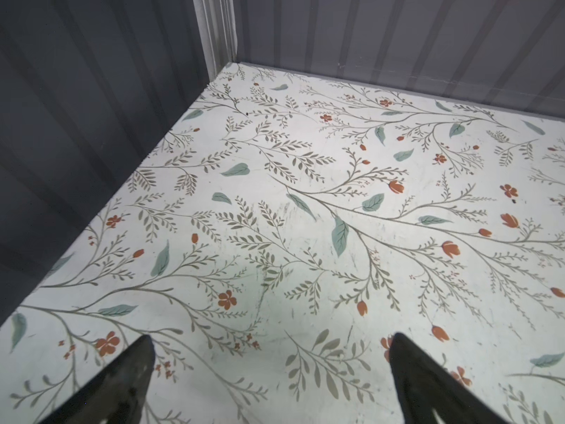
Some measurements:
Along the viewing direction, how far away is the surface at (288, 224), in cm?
23

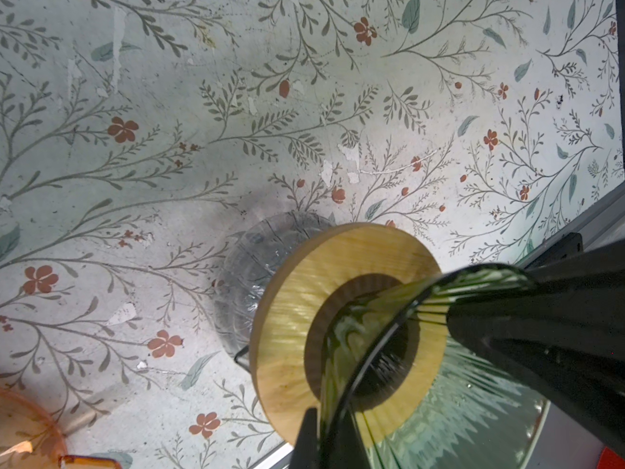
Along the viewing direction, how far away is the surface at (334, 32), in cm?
23

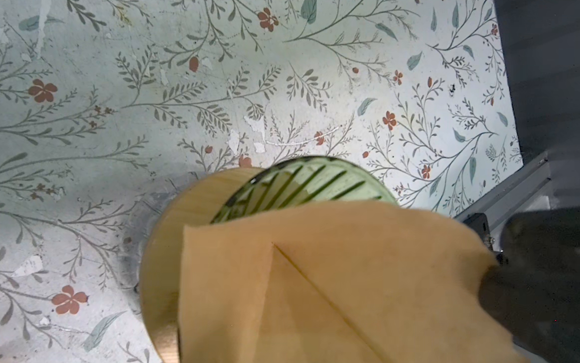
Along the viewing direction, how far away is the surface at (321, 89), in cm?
32

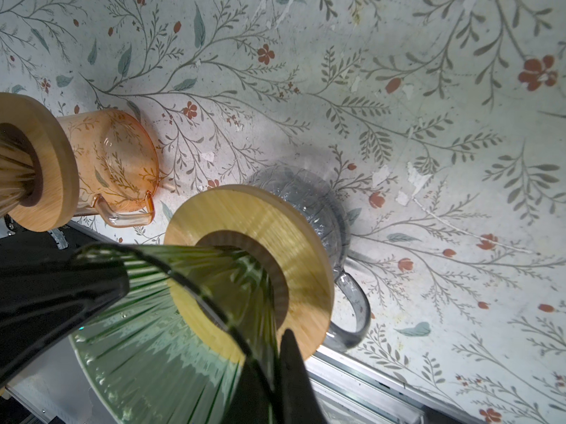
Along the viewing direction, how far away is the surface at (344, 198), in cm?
20

